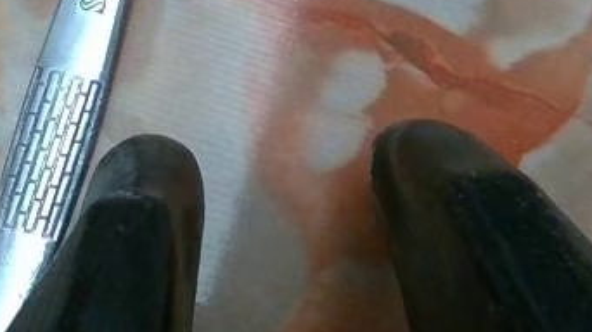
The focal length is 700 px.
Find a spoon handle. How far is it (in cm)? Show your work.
Position in the image: (80, 56)
Endpoints: (47, 37), (115, 57)
Span in pixels = √((115 - 47)² + (57 - 37)²) = 71 px
Actual span ≈ 1.2 cm
Depth = focal length × actual span / span in pixels = 700 × 1.2 / 71 = 11.8 cm
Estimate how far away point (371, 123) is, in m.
0.116
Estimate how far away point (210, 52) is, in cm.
12.4
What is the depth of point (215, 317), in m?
0.106
